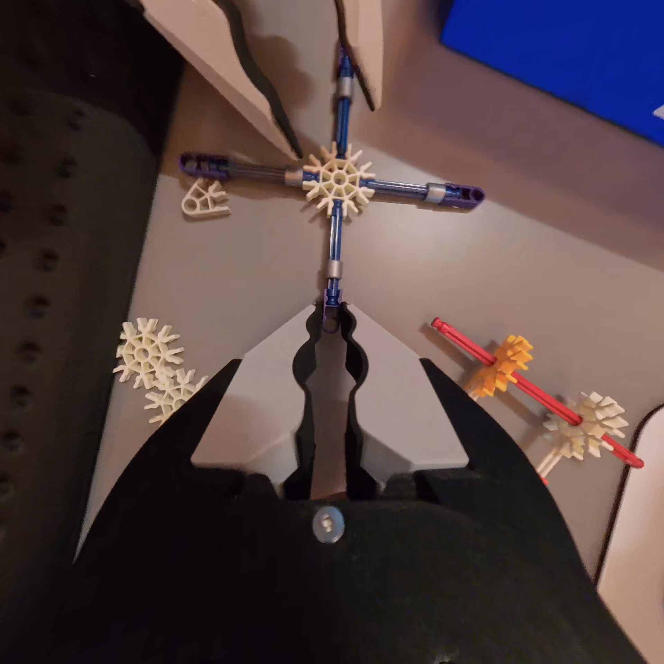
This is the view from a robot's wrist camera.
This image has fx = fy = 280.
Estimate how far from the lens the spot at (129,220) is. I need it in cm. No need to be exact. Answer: 14 centimeters.
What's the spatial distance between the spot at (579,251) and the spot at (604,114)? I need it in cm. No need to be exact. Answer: 7 centimeters.
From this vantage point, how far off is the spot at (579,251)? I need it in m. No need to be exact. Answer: 0.16 meters.
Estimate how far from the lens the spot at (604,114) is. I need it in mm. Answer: 154 millimeters.
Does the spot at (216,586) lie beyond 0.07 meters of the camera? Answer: No.
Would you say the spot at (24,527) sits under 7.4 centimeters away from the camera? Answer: No.
